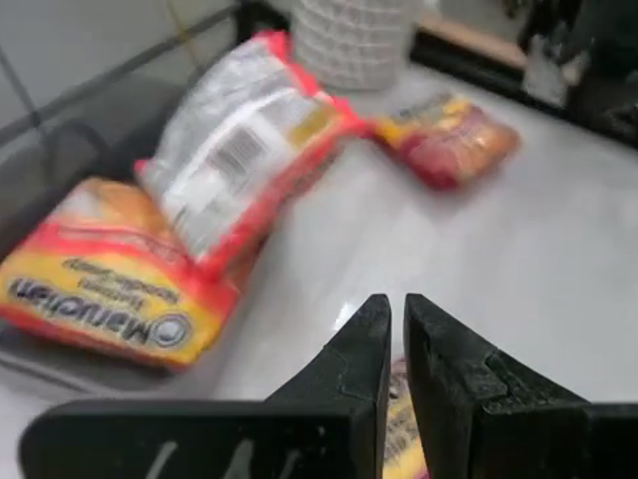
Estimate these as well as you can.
- Would you say pixel (226, 65) is behind pixel (537, 206), depth-wise, from the camera's view? (Y/N)
- N.
- Give me the range from the camera to pixel (298, 205). (in centimetres)
- Close to 36.5cm.
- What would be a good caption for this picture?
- A robot gripper hovers over a pale surface dotted with colourful packets.
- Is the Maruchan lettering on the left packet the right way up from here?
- No, it appears upside down.
- I want to know how far pixel (129, 176) is from the camera. (in centimetres)
- I'd say 33.6cm.
- What is the distance between the camera and the orange noodle packet located at (84, 300), in centimetres?
- 24.6cm, roughly.
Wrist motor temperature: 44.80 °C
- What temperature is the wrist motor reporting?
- 44.80 °C
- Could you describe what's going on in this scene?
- Several packets, at least one of them Maruchan, are scattered around a pale surface, with some of them in or against a dark tray on the left. The black jaws of a gripper reach in from the bottom, with part of another packet visible behind them. A white textured container stands in the background, and the picture is a bit blurry.
